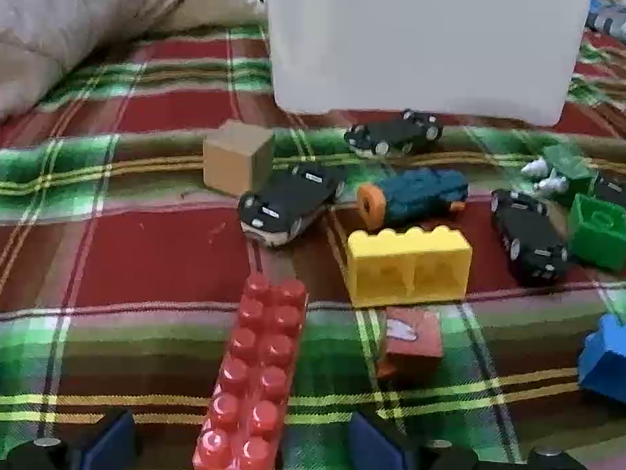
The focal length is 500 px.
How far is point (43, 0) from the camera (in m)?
0.343
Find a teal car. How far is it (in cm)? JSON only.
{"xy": [418, 195], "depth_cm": 23.1}
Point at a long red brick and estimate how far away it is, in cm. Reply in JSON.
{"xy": [254, 385], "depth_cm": 15.5}
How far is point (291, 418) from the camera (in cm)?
16.8
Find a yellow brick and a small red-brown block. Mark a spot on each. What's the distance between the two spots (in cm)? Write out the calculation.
Yellow brick: pixel (408, 265), depth ≈ 18.9 cm
Small red-brown block: pixel (412, 342), depth ≈ 16.4 cm
Gap across the image ≈ 2.9 cm
Depth gap = 18.9 − 16.4 = 2.5 cm
Total distance = √(gap across the image² + depth gap²) = √(2.9² + 2.5²) = 3.8 cm
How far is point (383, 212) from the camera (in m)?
0.228
